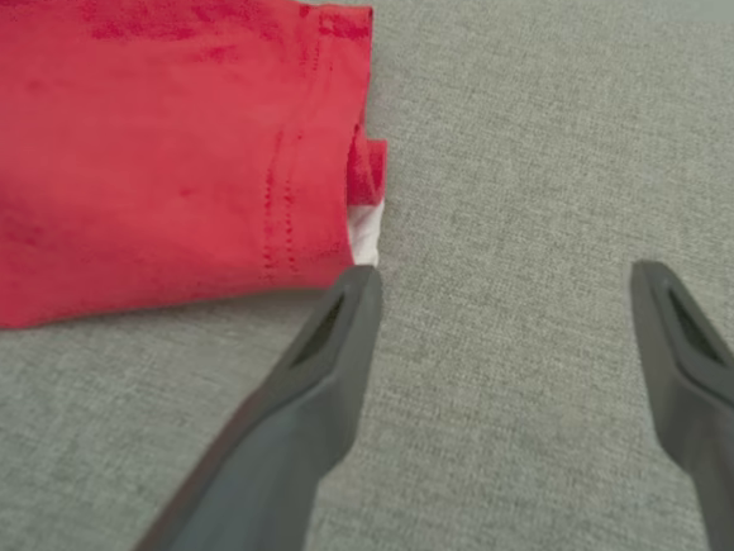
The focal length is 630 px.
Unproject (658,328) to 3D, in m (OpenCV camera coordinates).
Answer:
(0.042, 0.008, 0.085)

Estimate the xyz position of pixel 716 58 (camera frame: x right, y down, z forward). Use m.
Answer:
(0.147, -0.091, 0.238)

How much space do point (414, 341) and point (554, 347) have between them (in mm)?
34

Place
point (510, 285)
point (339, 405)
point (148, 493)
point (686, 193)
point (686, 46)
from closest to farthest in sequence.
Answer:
point (339, 405) < point (148, 493) < point (510, 285) < point (686, 193) < point (686, 46)

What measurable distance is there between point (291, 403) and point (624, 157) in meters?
0.153

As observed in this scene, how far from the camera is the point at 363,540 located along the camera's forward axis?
126 mm

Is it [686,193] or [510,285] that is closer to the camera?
[510,285]

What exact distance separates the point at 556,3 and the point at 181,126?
177 mm

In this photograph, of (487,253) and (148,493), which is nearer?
(148,493)

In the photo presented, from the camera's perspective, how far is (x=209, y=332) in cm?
15.1

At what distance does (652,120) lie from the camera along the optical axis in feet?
0.670

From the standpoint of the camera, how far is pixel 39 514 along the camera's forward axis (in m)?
0.131

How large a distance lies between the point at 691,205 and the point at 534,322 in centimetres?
7.1

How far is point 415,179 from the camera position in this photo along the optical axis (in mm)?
181

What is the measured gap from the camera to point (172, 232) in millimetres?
144

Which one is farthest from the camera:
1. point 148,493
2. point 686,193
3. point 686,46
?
point 686,46

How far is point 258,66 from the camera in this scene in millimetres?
197

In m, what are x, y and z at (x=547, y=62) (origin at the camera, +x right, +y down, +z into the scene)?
(0.068, -0.080, 0.225)

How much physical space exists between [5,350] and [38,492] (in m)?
0.034

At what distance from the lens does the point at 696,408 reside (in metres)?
0.074

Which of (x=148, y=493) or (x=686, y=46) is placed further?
(x=686, y=46)

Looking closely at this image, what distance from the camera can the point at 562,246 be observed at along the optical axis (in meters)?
0.167

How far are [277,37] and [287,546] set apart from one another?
6.50 inches
